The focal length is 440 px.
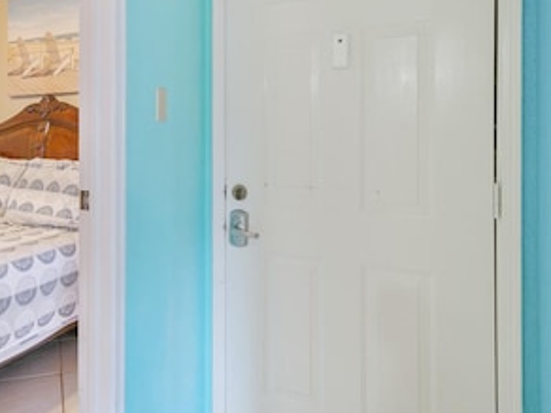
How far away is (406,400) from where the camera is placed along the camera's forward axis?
1.65 m

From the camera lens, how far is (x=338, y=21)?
151 centimetres

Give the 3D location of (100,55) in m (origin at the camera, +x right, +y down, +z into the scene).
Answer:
(-0.49, -0.42, 1.10)

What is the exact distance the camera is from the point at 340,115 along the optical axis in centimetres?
156

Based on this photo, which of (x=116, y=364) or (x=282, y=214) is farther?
(x=282, y=214)

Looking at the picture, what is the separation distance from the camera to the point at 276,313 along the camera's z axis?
173 centimetres

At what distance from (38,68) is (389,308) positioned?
9.67ft

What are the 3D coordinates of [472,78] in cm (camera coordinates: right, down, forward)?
(57, -41, 146)

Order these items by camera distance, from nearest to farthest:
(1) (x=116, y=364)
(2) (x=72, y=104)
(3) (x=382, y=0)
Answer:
(1) (x=116, y=364)
(3) (x=382, y=0)
(2) (x=72, y=104)

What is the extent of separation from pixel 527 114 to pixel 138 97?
1135 millimetres

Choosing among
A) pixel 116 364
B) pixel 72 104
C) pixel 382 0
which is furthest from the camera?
pixel 72 104

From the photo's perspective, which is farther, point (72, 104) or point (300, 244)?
point (72, 104)

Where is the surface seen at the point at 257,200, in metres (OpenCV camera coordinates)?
(-0.09, -0.03, 1.69)

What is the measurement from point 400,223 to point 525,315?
0.40 meters

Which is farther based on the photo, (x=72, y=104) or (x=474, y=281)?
(x=72, y=104)

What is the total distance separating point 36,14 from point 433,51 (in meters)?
2.99

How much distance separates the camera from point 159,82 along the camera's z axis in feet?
4.47

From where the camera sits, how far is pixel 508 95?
1.44 metres

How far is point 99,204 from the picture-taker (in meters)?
1.15

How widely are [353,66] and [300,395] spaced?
1.17 meters

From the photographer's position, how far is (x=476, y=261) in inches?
60.6

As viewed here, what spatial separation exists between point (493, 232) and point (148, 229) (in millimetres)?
1035

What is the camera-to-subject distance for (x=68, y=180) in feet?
8.77
